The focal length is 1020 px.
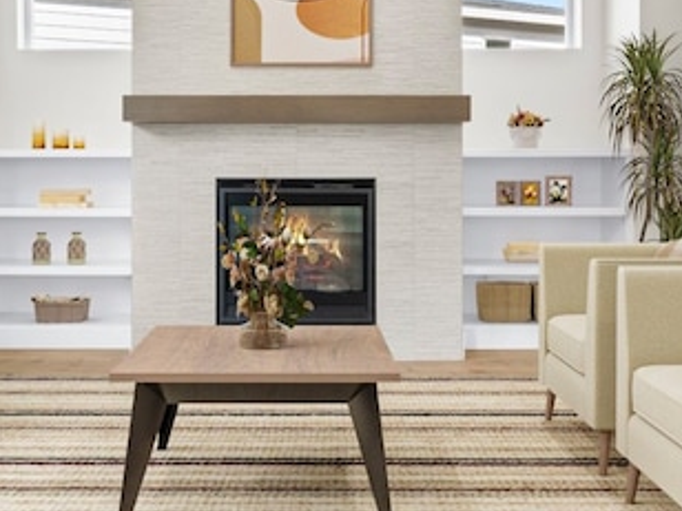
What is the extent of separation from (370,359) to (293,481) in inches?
20.2

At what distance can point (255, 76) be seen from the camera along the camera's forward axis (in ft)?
17.7

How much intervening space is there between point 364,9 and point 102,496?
315 cm

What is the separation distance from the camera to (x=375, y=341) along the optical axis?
3.40 metres

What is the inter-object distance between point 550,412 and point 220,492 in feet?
5.00

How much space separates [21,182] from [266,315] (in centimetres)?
332

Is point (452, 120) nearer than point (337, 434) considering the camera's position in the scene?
No

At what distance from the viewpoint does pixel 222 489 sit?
319cm

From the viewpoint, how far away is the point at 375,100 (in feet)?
17.3

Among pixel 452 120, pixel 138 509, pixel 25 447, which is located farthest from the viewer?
pixel 452 120

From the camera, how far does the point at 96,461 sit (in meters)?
3.47

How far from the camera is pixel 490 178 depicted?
6211mm

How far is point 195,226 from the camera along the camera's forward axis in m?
5.42

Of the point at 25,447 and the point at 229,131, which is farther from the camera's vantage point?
the point at 229,131

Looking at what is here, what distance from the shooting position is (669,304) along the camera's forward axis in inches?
120

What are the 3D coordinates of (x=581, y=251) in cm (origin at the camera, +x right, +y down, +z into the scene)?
(93, -2, 401)

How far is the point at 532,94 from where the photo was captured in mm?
6228

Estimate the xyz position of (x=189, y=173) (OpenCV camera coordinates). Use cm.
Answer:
(-81, -44, 539)

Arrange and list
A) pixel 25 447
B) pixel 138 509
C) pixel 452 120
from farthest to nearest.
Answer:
pixel 452 120 > pixel 25 447 > pixel 138 509

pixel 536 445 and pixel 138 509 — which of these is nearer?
pixel 138 509

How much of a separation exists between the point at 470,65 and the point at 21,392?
10.8ft

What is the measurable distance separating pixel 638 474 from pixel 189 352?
4.72ft

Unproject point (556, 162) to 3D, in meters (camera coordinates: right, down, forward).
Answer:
(1.30, -0.56, 6.17)
